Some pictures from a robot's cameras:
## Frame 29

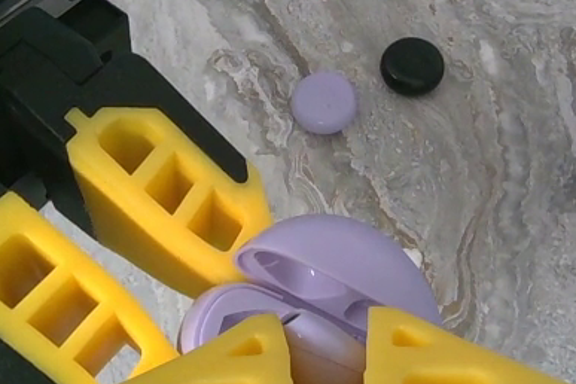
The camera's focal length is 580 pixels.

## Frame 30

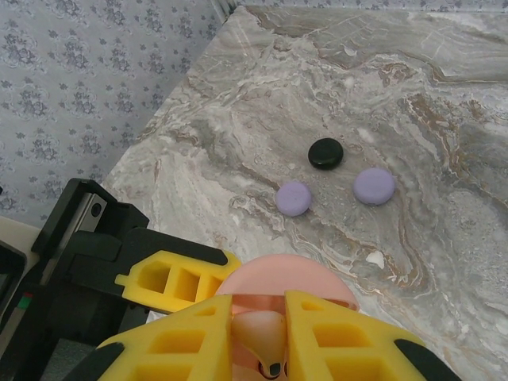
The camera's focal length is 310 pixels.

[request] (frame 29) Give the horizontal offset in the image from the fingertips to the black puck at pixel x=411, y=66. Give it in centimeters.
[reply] right by 7.0 centimetres
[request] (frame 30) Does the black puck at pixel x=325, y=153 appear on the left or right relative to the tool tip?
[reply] right
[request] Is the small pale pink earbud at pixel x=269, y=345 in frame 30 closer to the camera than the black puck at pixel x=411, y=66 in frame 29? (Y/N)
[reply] Y
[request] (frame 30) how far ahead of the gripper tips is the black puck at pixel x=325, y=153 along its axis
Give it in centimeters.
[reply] 34.5 centimetres
